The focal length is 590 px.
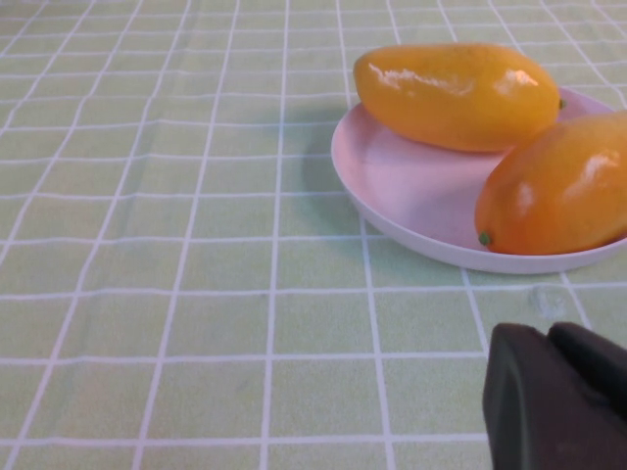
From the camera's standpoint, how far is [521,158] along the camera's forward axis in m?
0.284

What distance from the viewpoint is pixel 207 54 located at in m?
0.503

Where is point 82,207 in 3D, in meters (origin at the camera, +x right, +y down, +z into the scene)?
(-0.133, -0.021, 0.349)

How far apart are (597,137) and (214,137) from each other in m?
0.237

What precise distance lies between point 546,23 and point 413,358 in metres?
0.407

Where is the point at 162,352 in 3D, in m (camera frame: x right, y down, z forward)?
(-0.066, 0.049, 0.266)

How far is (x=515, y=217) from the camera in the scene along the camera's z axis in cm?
27.3

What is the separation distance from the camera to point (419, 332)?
0.270 metres

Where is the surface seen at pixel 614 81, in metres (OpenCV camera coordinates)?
(0.230, -0.122, 0.449)

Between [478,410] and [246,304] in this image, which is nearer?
[478,410]

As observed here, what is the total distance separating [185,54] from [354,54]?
142mm

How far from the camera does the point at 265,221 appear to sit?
1.095 ft

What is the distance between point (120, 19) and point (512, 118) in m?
0.402

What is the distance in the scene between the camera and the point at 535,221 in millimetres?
271

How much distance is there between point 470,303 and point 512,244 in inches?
1.33

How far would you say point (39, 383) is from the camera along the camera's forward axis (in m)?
0.256

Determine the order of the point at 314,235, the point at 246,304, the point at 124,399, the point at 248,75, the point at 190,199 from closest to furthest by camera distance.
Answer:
the point at 124,399 → the point at 246,304 → the point at 314,235 → the point at 190,199 → the point at 248,75

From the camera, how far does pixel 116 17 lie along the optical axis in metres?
0.573

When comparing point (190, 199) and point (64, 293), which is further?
point (190, 199)

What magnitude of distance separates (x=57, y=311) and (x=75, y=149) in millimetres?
150

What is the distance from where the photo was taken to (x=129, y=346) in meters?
0.270

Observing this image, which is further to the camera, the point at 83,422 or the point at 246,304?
the point at 246,304

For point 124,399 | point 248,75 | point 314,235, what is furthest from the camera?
point 248,75
